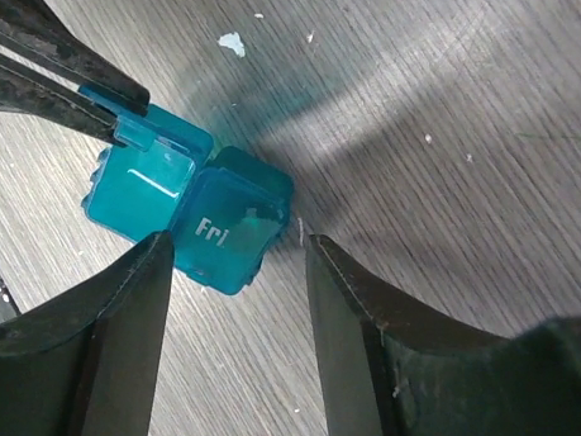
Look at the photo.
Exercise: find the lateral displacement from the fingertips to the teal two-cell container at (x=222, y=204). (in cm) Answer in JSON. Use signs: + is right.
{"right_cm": -0.4}
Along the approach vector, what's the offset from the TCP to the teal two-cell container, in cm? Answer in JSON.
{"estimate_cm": 0.6}
